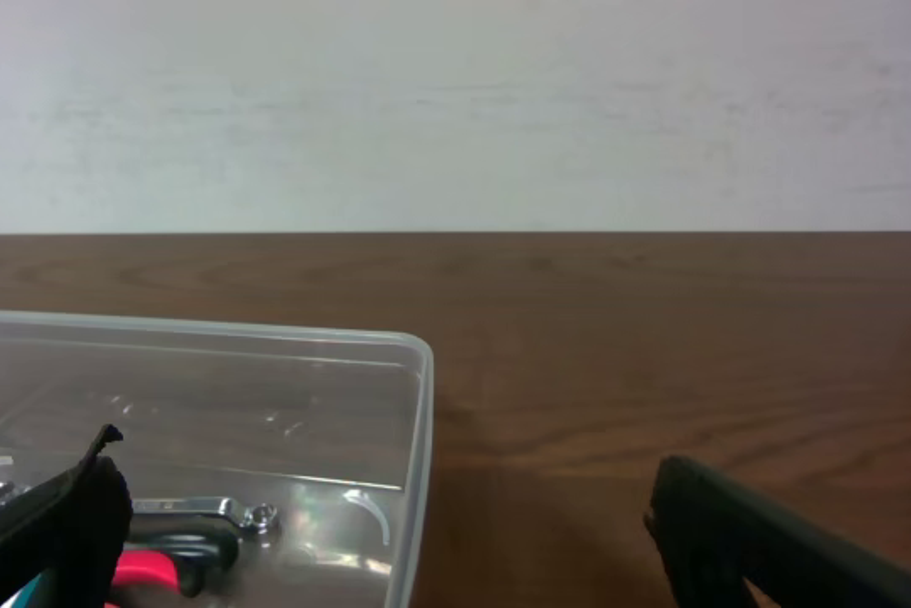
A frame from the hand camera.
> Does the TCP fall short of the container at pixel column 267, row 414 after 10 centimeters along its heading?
yes
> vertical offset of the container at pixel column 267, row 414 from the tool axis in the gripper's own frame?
The up/down move of the end effector in its own frame that lines it up with the container at pixel column 267, row 414 is 11.2 centimeters down.
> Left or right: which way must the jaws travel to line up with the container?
To line up with the container, the gripper must shift left.
